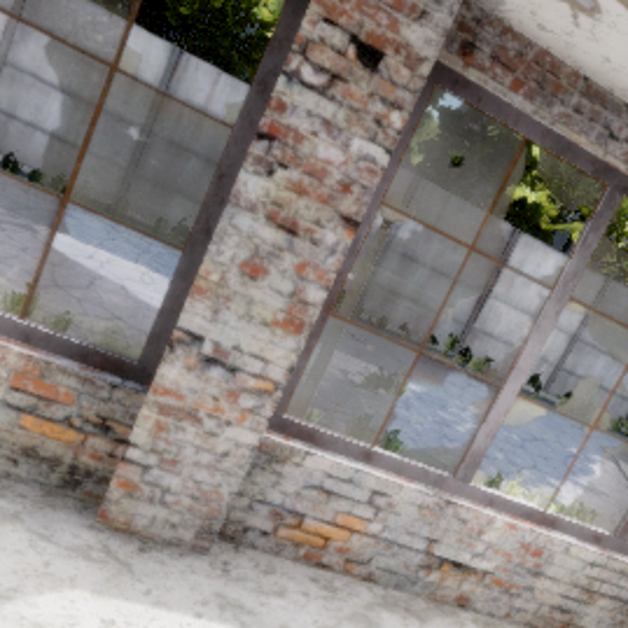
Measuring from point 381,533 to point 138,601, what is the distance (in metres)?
1.46

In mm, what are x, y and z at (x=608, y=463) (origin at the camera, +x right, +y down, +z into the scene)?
(6651, 3394, 15722)

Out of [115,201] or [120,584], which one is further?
[115,201]

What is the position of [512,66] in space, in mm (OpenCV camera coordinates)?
(1037, -1252, 3866)

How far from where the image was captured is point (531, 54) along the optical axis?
3855 millimetres

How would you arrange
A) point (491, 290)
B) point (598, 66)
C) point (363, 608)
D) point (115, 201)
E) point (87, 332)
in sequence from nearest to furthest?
point (598, 66) → point (363, 608) → point (87, 332) → point (115, 201) → point (491, 290)

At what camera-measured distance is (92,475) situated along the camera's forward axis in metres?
4.29

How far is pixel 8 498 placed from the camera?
4.12 m

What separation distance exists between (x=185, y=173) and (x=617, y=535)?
15.2 meters

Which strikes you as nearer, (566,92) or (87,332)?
(566,92)

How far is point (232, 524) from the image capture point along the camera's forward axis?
4.41 metres

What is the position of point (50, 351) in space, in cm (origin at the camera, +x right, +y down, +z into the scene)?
(-129, 23, 424)

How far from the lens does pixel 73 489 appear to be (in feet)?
14.1

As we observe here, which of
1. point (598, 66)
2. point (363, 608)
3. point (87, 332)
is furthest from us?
point (87, 332)

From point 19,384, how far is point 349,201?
1889mm

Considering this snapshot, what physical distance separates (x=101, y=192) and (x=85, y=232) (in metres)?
3.37

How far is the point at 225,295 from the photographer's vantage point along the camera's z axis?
388 centimetres

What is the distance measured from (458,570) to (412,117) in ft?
9.02

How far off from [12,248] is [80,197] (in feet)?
17.4

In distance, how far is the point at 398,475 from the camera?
4.52 m

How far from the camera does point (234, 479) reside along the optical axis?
413 cm

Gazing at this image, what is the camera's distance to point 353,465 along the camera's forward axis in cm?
438
